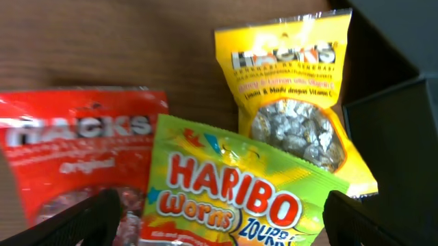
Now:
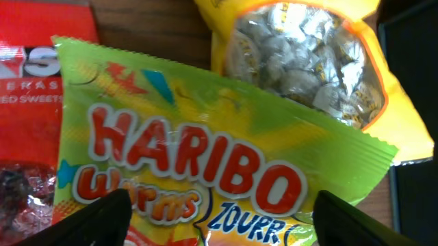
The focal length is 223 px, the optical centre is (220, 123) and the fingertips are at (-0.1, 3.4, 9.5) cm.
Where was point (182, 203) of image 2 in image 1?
[223, 217]
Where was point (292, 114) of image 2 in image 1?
[291, 162]
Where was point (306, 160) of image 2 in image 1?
[300, 191]
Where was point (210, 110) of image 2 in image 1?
[241, 158]
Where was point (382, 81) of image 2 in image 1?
[343, 144]
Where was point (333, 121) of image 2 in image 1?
[314, 167]
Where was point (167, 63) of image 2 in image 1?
[219, 130]
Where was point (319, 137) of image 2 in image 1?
[307, 176]
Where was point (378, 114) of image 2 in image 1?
[342, 163]
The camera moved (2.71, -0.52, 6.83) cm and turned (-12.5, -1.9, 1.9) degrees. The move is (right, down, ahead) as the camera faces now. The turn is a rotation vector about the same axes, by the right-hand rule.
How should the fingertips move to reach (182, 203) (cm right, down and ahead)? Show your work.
Same point in image 1: (223, 217)
Lens distortion: small
Without the rotation = (223, 217) rotated by (12.5, 1.9, -1.9) degrees = (232, 164)
Disparity in x = 232 - 182 = 50 px
Pixels from centre = 232 - 220 = 12 px
Depth = (focal length × move right - pixels from centre × move ahead) / disparity = (223 × 2.71 - 12 × 6.83) / 50 = (604.33 - 81.96) / 50 = 522.37 / 50 = 10.4 cm
Right of the camera = (x - centre x) × depth / focal length = (182 - 220) × 10.4 / 223 = -1.8 cm
Down from the camera = (y - centre y) × depth / focal length = (203 - 123) × 10.4 / 223 = 3.7 cm
From the fingertips = (right, down, depth) - fingertips = (-1.8, 3.7, 10.4) - (-0.1, 3.4, 9.5) = (-1.7, 0.3, 0.9) cm
Between the fingers? maybe
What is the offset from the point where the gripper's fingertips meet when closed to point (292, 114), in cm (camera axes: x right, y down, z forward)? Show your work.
Same point in image 1: (291, 162)
Lens distortion: small
Without the rotation = (291, 162) rotated by (12.5, 1.9, -1.9) degrees = (299, 111)
Disparity in x = 299 - 292 = 7 px, too small to triangulate
Depth ≈ 9.0 cm
Right of the camera = (x - centre x) × depth / focal length = (292 - 220) × 9.0 / 223 = 2.9 cm
Down from the camera = (y - centre y) × depth / focal length = (114 - 123) × 9.0 / 223 = -0.4 cm
From the fingertips = (right, down, depth) - fingertips = (2.9, -0.4, 9.0) - (-0.1, 3.4, 9.5) = (3.0, -3.8, -0.5) cm
Between the fingers? no
